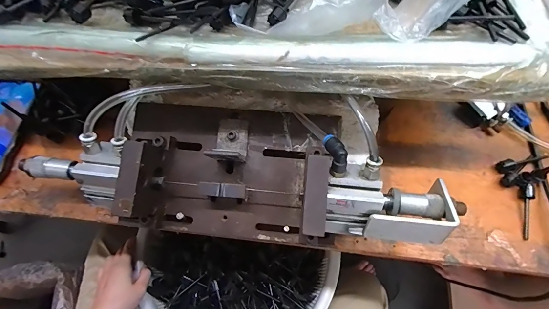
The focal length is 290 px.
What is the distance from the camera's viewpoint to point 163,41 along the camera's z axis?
26.0 centimetres

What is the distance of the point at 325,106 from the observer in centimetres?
35.0

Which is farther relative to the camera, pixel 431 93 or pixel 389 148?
pixel 389 148

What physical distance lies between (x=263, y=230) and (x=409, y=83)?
0.210 metres

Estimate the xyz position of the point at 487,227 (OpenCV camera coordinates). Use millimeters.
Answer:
(246, 84, 330)

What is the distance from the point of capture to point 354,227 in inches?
10.94

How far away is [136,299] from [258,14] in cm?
44.5

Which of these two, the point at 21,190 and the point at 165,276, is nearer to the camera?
the point at 21,190

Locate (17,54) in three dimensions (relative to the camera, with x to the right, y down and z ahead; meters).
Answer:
(-0.247, -0.096, 0.274)

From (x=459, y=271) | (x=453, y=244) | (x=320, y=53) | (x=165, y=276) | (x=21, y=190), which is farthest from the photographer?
(x=459, y=271)

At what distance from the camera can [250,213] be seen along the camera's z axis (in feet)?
1.057

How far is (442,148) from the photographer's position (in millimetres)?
374

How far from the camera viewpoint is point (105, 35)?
0.268 metres

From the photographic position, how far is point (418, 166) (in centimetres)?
36.5

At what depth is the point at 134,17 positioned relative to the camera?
28.2 centimetres

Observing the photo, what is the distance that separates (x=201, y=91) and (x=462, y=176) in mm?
345

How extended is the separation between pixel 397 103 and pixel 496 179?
0.151m

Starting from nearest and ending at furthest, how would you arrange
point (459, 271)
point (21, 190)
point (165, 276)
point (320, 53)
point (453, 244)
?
point (320, 53) < point (453, 244) < point (21, 190) < point (165, 276) < point (459, 271)

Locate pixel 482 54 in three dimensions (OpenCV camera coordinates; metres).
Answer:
(0.180, -0.087, 0.248)

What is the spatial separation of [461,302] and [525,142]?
0.578 metres

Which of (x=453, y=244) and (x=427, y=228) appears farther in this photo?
(x=453, y=244)

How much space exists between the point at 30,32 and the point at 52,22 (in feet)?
0.080

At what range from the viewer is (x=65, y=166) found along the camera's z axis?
30.7cm
